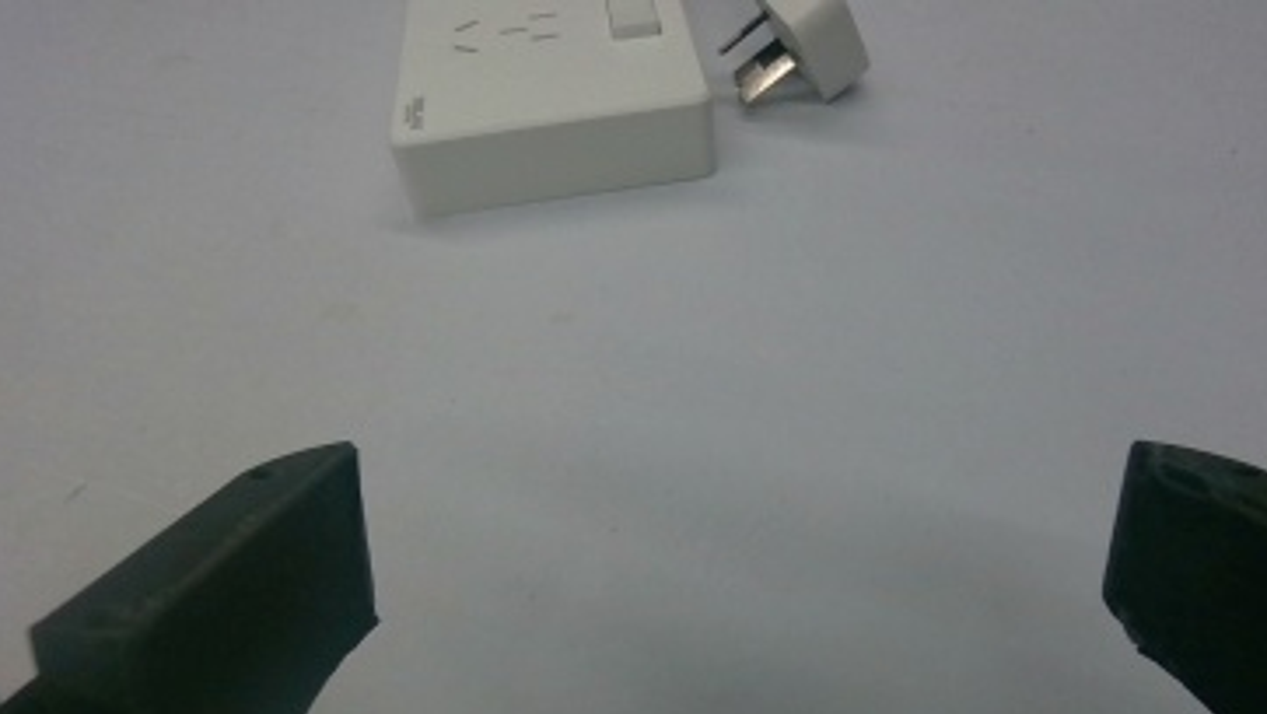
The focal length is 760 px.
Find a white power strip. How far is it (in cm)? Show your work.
Pixel: (554, 99)
Edge pixels: (397, 106), (708, 106)
Span in the image = 708 − 397 = 311 px
Actual span ≈ 8.4 cm
Depth = focal length × actual span / span in the image = 760 × 8.4 / 311 = 20.5 cm
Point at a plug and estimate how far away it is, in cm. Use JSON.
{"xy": [817, 47], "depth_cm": 21.4}
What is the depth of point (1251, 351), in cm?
16.9
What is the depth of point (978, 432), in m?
0.161
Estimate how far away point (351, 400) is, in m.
0.178
